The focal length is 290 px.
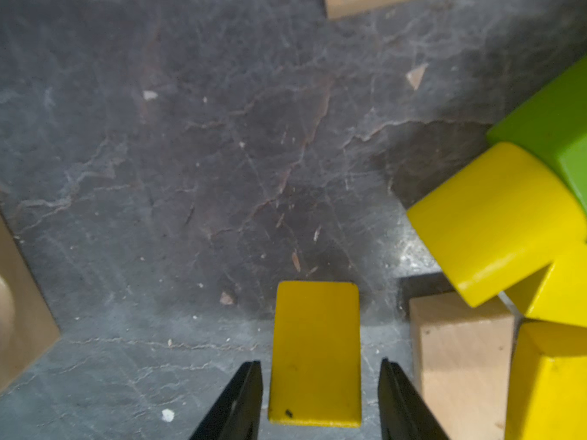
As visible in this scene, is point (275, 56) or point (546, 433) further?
point (546, 433)

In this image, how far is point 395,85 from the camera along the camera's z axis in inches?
3.02

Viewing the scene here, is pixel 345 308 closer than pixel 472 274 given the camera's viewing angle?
No

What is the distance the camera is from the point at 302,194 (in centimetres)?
9.0

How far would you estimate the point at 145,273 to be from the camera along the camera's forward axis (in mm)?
108

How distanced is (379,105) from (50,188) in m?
0.107

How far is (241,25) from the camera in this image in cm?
7.6

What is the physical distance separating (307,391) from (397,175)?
6.5 cm

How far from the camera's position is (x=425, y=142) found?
0.267 ft

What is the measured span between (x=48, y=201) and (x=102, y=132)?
0.032m

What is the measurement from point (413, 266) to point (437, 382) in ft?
0.124

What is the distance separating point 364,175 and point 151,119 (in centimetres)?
6.5

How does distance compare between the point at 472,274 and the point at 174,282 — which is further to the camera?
the point at 174,282

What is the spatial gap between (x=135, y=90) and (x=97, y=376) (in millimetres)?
113

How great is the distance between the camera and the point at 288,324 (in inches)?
3.55

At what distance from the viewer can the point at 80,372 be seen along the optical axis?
13.1 cm

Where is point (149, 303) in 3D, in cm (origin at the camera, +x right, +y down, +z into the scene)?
(-5.3, 2.9, 11.3)

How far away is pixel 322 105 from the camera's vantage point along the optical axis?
0.264ft

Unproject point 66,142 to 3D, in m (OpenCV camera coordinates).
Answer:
(-0.068, -0.022, 0.094)

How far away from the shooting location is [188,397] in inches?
5.12

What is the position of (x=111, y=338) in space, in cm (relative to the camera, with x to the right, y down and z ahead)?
(-7.2, 4.4, 12.2)
